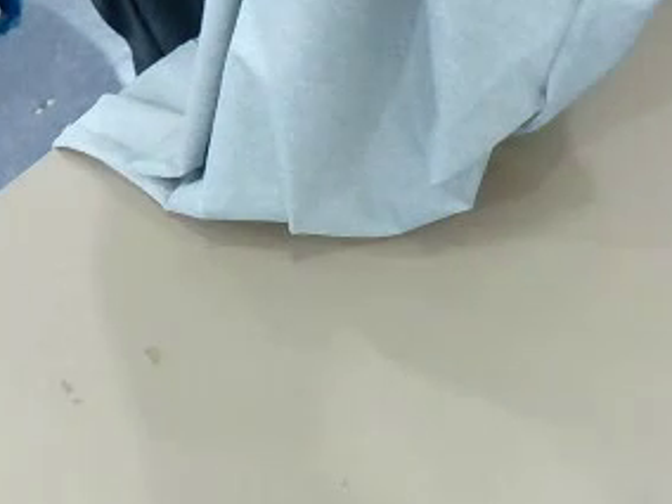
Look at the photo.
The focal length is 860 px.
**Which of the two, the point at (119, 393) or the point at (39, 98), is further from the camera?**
point at (39, 98)

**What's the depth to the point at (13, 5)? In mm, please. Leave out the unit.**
2022

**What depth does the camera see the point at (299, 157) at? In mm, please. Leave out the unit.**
427

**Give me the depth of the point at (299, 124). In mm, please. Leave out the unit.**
415

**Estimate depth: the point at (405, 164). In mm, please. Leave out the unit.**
453

